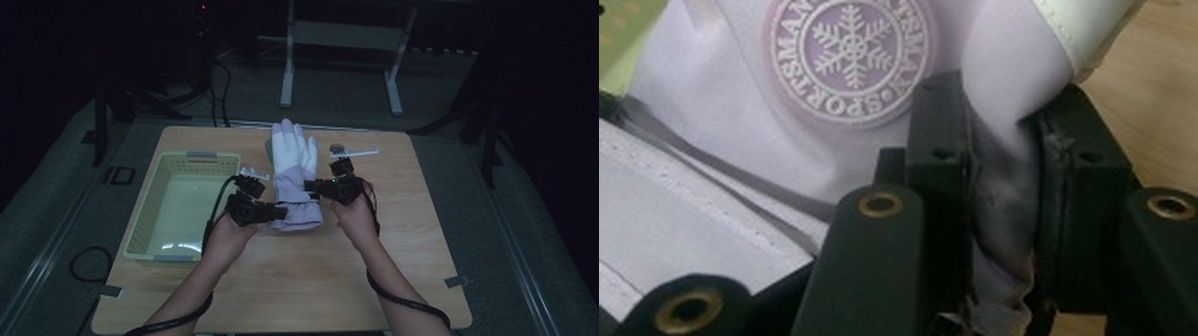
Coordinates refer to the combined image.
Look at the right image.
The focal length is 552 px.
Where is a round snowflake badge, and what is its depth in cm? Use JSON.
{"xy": [850, 44], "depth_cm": 9.2}
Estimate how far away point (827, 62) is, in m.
0.093
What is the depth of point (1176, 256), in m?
0.061
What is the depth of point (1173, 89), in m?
0.247
